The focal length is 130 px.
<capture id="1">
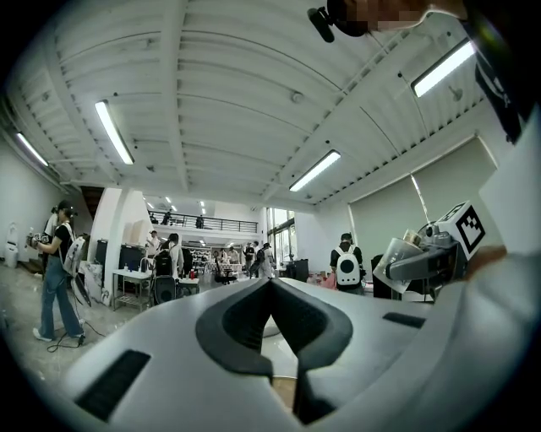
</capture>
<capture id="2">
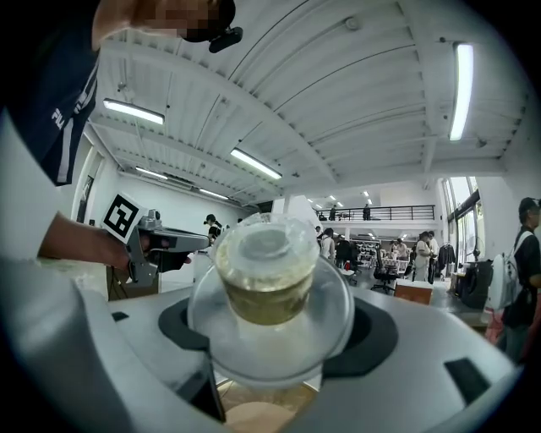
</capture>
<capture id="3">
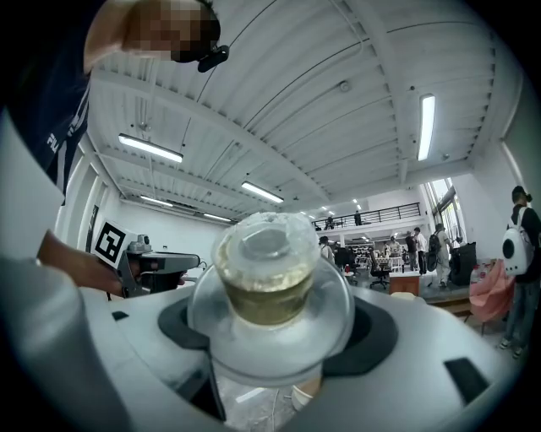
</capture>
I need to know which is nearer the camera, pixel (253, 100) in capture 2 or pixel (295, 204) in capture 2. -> Pixel (253, 100) in capture 2
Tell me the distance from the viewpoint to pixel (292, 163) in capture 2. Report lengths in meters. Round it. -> 2.7m
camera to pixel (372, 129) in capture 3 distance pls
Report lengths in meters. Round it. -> 1.3m
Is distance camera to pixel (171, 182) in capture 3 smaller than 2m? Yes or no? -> No
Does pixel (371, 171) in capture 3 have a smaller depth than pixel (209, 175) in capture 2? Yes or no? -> Yes
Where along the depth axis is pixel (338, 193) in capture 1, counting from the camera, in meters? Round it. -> 3.4m
